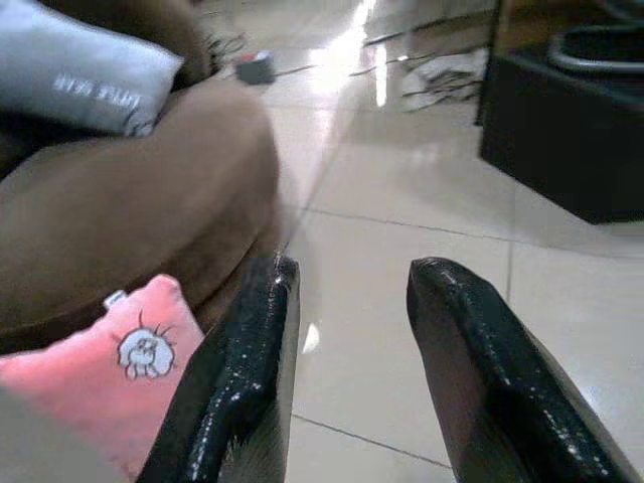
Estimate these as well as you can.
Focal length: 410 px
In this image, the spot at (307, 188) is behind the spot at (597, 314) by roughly 36.5 centimetres.
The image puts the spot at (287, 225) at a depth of 106.5 centimetres.
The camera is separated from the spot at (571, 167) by 91.6 centimetres.
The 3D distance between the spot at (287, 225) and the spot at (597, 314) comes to 70.9 centimetres.
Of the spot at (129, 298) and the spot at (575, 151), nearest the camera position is the spot at (129, 298).
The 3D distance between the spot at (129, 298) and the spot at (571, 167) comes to 93.2 centimetres.
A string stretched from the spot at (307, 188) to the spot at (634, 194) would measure 77.6 centimetres.
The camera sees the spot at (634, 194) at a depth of 88.7 centimetres.
